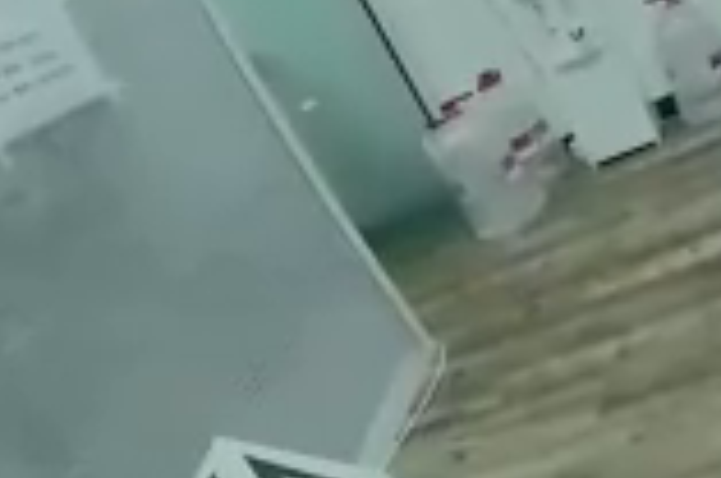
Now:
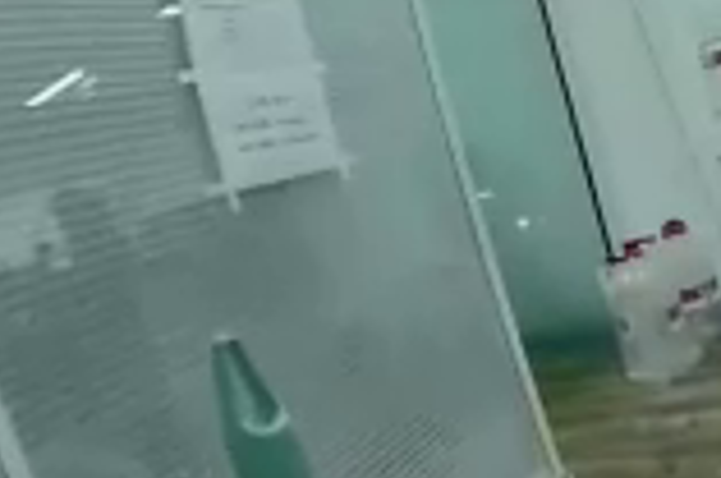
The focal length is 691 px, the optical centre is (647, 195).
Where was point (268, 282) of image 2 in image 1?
[66, 231]
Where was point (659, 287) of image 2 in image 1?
[487, 142]
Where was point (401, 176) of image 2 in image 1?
[181, 88]
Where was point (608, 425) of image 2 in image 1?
[466, 288]
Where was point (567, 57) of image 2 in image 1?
out of view
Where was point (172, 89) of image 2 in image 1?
out of view
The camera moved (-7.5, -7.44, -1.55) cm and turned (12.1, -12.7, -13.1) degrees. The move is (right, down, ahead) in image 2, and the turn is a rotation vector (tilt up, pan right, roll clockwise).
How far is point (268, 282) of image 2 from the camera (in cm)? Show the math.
Same point in image 1: (66, 231)
Lens distortion: too large to triangulate
Depth ≈ 121.7 cm
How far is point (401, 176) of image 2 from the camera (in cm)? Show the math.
Same point in image 1: (181, 88)
Lens distortion: too large to triangulate
Depth ≈ 163.7 cm
